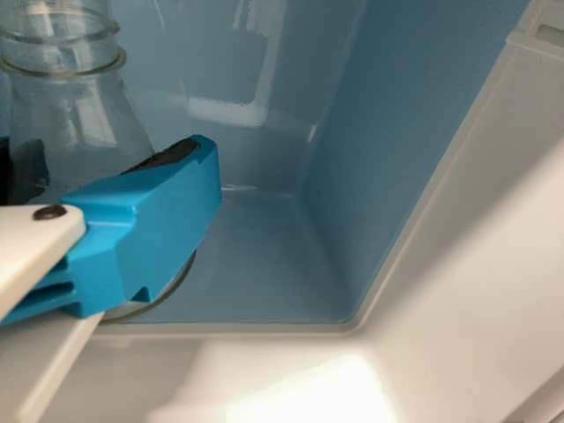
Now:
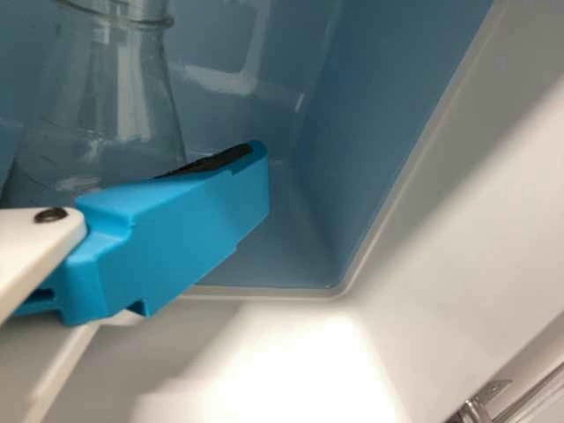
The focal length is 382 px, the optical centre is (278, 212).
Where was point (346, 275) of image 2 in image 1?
[360, 309]
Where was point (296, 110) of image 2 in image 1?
[308, 141]
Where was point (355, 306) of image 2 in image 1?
[369, 341]
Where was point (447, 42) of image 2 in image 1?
[455, 90]
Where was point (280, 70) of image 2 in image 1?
[291, 106]
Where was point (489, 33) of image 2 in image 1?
[496, 85]
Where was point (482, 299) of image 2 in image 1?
[496, 344]
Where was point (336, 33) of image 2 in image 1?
[344, 71]
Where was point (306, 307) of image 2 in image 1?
[320, 343]
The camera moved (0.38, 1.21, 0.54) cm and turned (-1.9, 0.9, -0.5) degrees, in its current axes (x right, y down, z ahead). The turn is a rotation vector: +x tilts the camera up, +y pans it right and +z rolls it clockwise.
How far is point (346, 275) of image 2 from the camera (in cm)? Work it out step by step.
Same point in image 1: (360, 309)
Lens distortion: small
Without the rotation = (360, 309) rotated by (1.9, -0.9, 0.5) degrees = (352, 296)
Parallax in y = 296 - 275 = 21 px
Pixels from centre = 296 - 212 = 84 px
Depth = (focal length * move down - pixels from centre * move ahead) / parallax = (382 * 1.21 - 84 * 0.54) / 21 = (462.22 - 45.36) / 21 = 416.86 / 21 = 19.9 cm
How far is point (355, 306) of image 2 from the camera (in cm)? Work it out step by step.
Same point in image 1: (369, 341)
Lens distortion: small
Without the rotation = (369, 341) rotated by (1.9, -0.9, 0.5) degrees = (361, 327)
Parallax in y = 327 - 306 = 21 px
Pixels from centre = 327 - 212 = 115 px
Depth = (focal length * move down - pixels from centre * move ahead) / parallax = (382 * 1.21 - 115 * 0.54) / 21 = (462.22 - 62.1) / 21 = 400.12 / 21 = 19.1 cm
